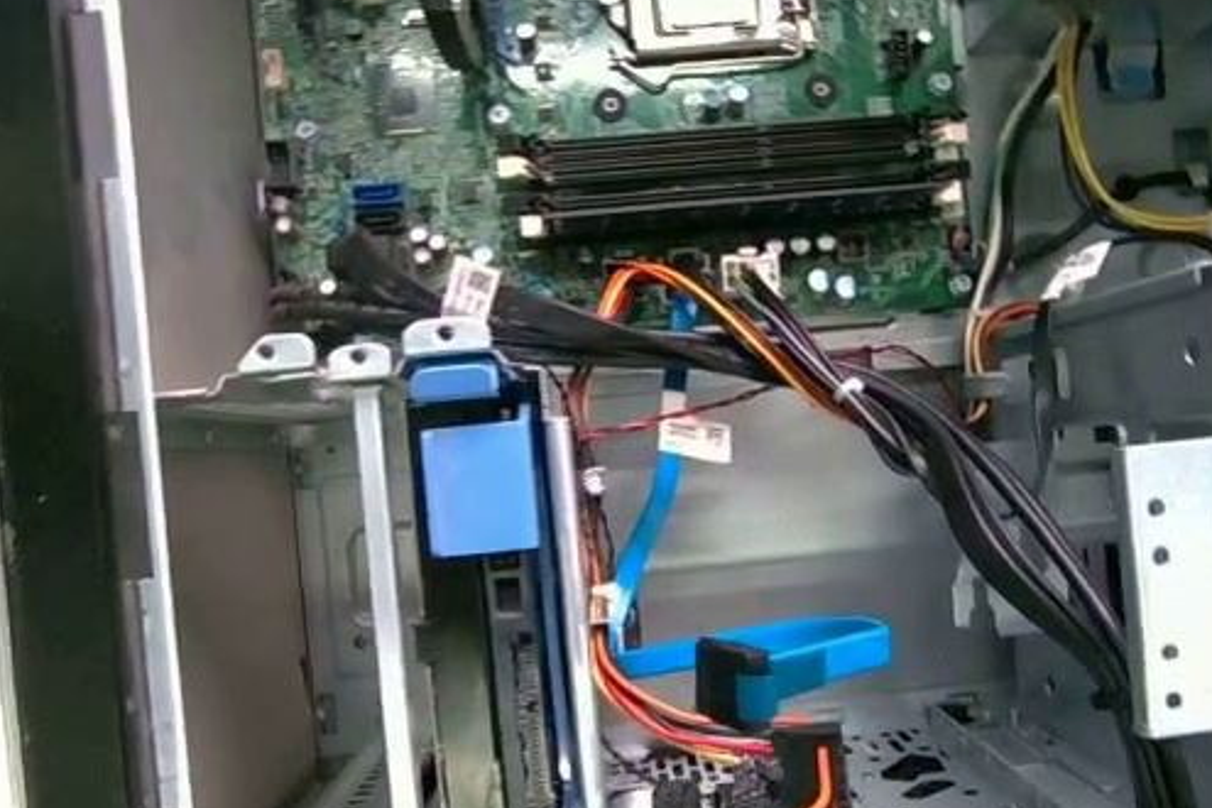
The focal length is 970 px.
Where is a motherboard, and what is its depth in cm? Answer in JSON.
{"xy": [554, 62], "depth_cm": 33.7}
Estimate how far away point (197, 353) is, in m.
0.26
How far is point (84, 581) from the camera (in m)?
0.18
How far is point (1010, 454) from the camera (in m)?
0.30
